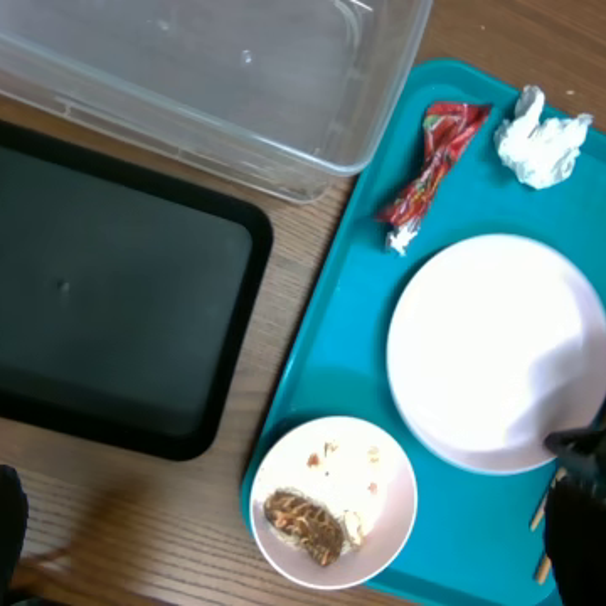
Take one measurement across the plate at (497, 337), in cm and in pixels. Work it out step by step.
Real size ≈ 19.5 cm
Opposite edges: (414, 432), (581, 272)
Size in the image = √((581 - 414)² + (432 - 272)²) = 231 px
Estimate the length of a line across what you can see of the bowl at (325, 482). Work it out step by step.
Real size ≈ 12.0 cm
Opposite edges: (251, 502), (416, 502)
Size in the image = 416 - 251 = 165 px
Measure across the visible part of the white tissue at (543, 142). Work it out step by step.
Real size ≈ 6.6 cm
Opposite edges: (504, 121), (575, 159)
Size in the image = √((575 - 504)² + (159 - 121)²) = 81 px
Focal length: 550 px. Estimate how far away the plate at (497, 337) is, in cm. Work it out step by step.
Depth = focal length · real size / size in the image = 550 · 19.5 / 231 = 46.4 cm
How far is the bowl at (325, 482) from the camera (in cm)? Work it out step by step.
Depth = focal length · real size / size in the image = 550 · 12.0 / 165 = 40.0 cm
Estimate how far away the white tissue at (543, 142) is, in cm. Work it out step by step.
Depth = focal length · real size / size in the image = 550 · 6.6 / 81 = 44.8 cm
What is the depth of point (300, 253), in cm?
42.5
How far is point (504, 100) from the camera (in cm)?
44.8
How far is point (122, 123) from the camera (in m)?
0.389
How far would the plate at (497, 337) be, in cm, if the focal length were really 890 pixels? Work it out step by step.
Depth = focal length · real size / size in the image = 890 · 19.5 / 231 = 75.1 cm
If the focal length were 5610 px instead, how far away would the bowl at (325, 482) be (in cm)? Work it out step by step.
Depth = focal length · real size / size in the image = 5610 · 12.0 / 165 = 408.0 cm
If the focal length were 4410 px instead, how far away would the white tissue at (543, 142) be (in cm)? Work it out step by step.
Depth = focal length · real size / size in the image = 4410 · 6.6 / 81 = 359.3 cm
